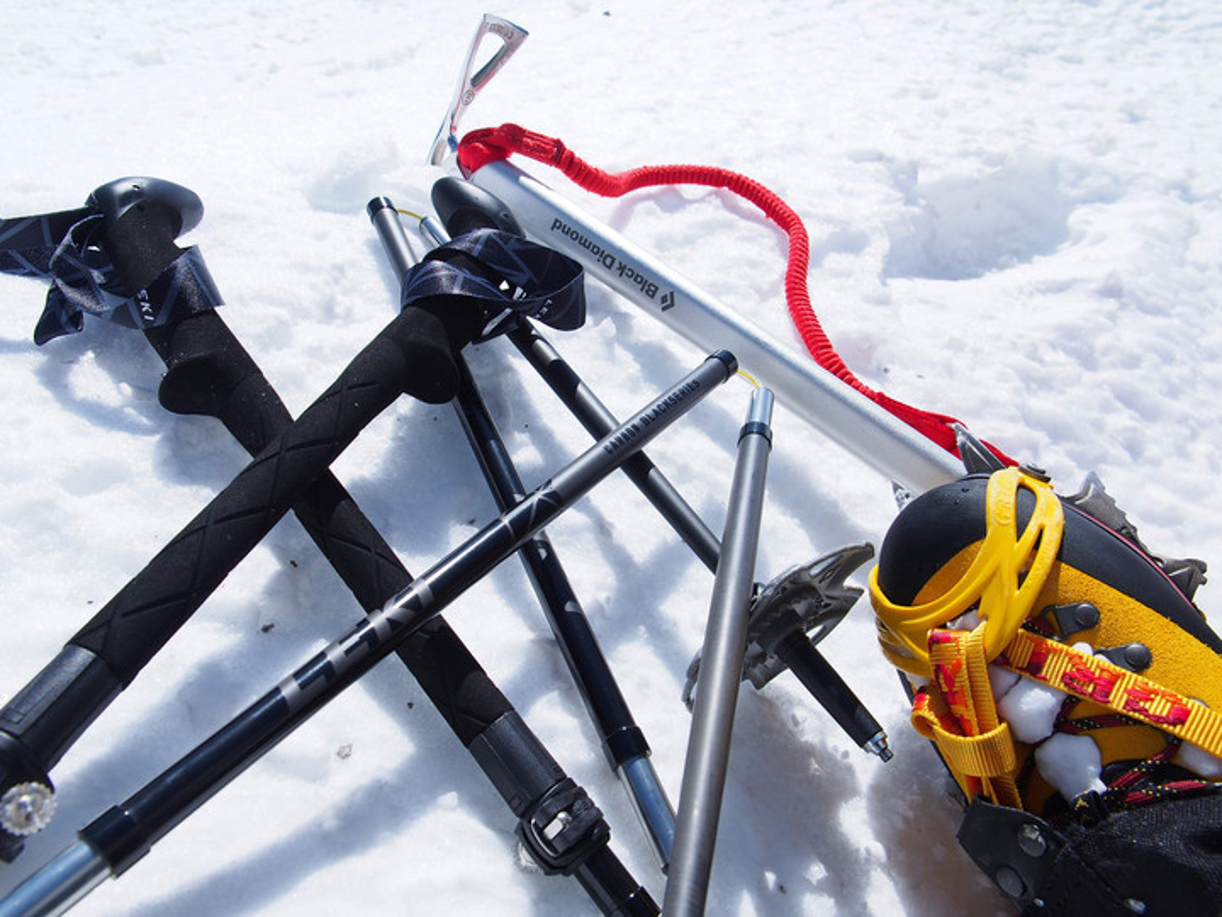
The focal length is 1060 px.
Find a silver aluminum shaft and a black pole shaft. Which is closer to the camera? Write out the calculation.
Silver aluminum shaft: pixel (723, 331), depth ≈ 62.7 cm
Black pole shaft: pixel (552, 579), depth ≈ 49.4 cm
Compare the depths: 49.4 < 62.7
Answer: black pole shaft
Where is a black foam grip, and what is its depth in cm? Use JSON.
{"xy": [321, 510], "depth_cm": 49.3}
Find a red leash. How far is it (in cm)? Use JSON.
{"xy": [739, 185], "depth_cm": 77.5}
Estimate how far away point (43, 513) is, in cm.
50.8
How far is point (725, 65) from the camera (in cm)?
96.0
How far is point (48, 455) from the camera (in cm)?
53.2
